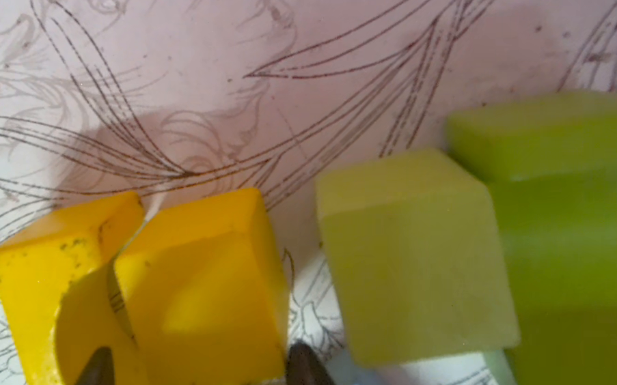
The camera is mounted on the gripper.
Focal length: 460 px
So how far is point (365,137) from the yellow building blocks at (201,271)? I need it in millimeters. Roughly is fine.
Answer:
roughly 51 millimetres
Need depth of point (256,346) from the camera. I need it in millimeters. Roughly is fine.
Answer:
roughly 99 millimetres
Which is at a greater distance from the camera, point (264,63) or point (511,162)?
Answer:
point (264,63)
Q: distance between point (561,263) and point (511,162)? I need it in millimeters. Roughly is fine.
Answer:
roughly 30 millimetres
